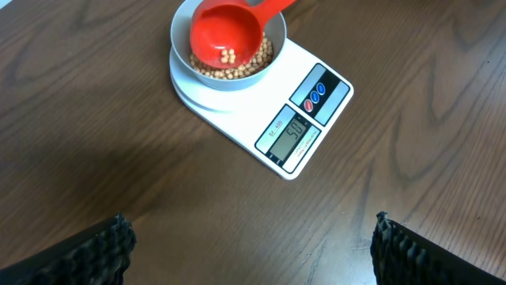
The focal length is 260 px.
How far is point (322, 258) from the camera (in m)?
0.286
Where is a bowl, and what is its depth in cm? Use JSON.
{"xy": [182, 20], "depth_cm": 27.5}
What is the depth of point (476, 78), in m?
0.365
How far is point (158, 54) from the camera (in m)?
0.351
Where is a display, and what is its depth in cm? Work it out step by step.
Position in the image: (290, 137)
Edges: (276, 156), (301, 123)
Apparent span = sqrt((301 - 276)^2 + (156 - 123)^2) = 41 px
Real span: about 5.1 cm
Distance from the camera = focal length * real span / apparent span = 260 * 5.1 / 41 = 32.3 cm
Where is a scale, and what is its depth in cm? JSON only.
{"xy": [277, 115], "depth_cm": 30.9}
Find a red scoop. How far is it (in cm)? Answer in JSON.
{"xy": [229, 22], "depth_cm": 22.6}
